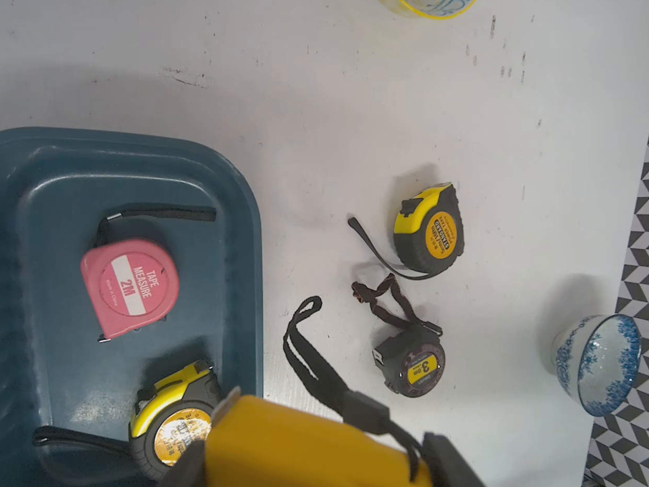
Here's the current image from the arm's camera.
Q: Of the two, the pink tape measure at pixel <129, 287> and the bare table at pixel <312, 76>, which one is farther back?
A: the bare table
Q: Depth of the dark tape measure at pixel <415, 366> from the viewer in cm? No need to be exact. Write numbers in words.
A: thirty-five centimetres
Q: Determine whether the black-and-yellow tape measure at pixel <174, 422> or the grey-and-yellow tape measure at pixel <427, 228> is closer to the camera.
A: the black-and-yellow tape measure
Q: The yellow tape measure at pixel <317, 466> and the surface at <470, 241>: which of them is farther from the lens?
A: the surface at <470, 241>
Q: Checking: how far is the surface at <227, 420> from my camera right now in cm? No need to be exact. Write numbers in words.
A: nine centimetres
